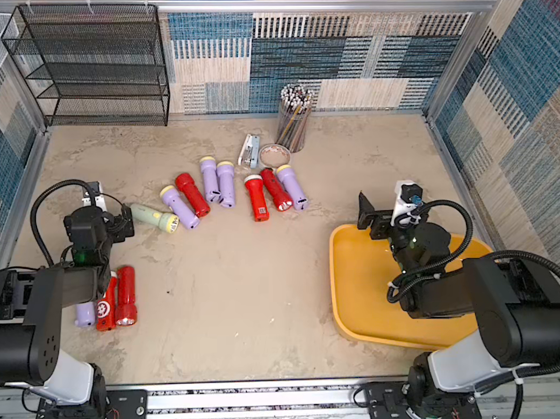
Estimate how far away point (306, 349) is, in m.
0.819
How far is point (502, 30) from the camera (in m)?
0.951
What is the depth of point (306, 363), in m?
0.802
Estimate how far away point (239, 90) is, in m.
1.206
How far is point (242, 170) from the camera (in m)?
1.098
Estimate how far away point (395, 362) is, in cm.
80.4
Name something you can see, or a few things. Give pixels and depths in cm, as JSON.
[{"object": "all red flashlight", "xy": [183, 181], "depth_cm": 104.9}, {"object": "white tape roll", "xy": [272, 155], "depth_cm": 112.8}, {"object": "black mesh shelf rack", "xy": [84, 64], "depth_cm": 111.3}]
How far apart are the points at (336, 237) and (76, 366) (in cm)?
56.6
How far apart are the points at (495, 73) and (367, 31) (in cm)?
31.6
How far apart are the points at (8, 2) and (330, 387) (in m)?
1.072
